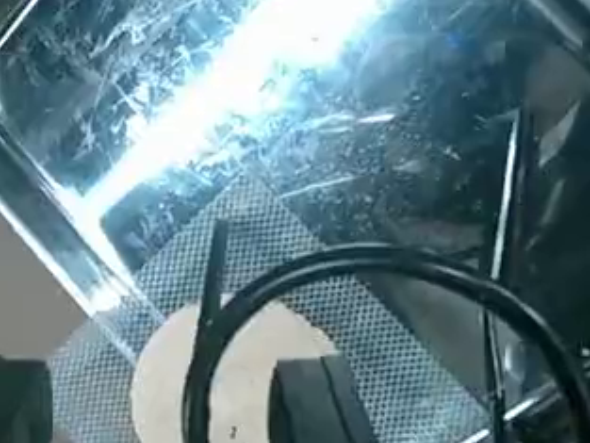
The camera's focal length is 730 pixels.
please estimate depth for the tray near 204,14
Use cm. Estimated at 26.2 cm.
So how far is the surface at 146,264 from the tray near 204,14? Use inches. That's roughly 3.8 in.
